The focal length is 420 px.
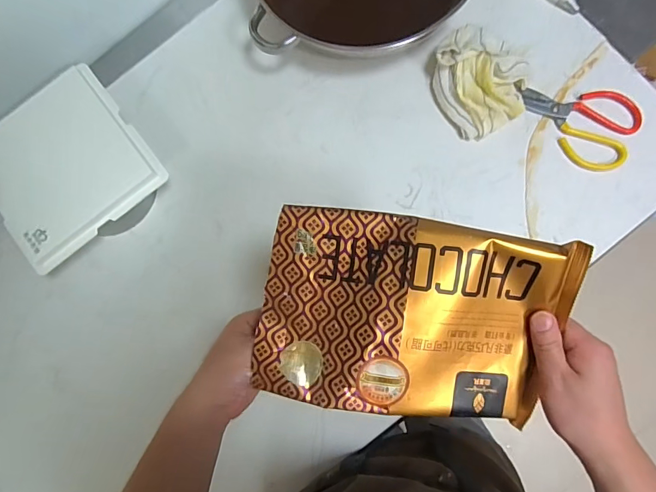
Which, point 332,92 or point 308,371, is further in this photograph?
point 332,92

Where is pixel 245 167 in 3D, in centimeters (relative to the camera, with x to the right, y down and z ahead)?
(-13.1, -12.3, 67.7)

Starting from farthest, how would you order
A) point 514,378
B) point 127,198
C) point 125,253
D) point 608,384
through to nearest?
1. point 125,253
2. point 127,198
3. point 514,378
4. point 608,384

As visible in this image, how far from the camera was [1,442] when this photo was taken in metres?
0.665

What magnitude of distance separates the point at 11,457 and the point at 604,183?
1016mm

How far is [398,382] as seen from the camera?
35.9 cm

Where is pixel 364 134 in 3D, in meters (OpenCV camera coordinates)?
(0.059, -0.175, 0.678)

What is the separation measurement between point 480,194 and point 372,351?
38.5cm

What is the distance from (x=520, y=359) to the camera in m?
0.379

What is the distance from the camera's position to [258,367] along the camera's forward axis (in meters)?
0.378

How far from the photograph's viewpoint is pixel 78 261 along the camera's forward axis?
0.691 meters

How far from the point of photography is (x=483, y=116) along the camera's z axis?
639mm

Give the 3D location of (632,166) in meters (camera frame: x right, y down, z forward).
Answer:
(0.452, -0.116, 0.624)

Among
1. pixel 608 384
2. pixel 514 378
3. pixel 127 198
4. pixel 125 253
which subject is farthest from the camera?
pixel 125 253

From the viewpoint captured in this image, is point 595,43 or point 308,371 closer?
point 308,371

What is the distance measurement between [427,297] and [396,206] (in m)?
0.316

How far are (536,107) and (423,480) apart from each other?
0.554 m

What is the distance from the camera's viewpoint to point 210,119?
2.315 ft

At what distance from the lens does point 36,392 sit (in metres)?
0.660

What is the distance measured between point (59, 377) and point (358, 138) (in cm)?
61.3

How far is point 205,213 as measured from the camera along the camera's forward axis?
26.46 inches

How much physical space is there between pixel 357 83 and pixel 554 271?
1.526ft

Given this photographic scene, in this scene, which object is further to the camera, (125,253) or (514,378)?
(125,253)
